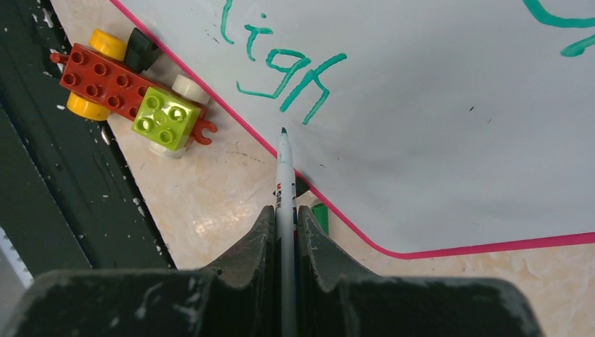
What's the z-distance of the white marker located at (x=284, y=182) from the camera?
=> About 148 mm.
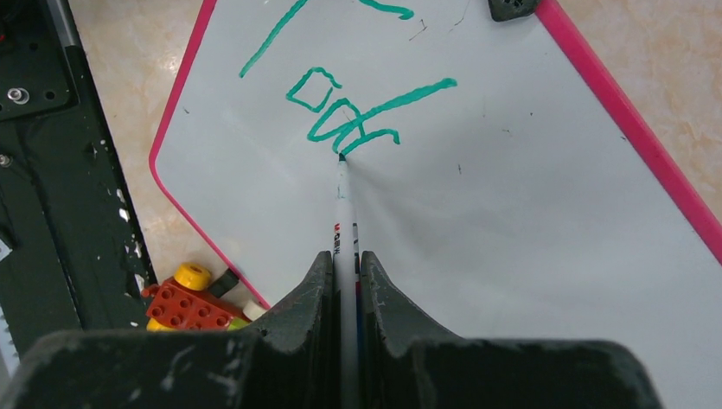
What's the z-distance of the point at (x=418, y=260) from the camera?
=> About 195 mm.
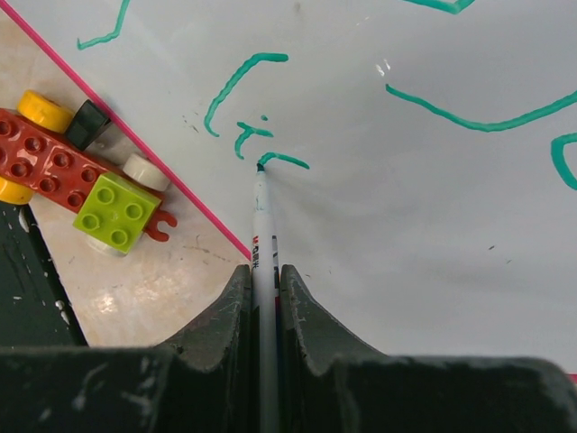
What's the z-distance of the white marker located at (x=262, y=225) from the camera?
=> About 154 mm.
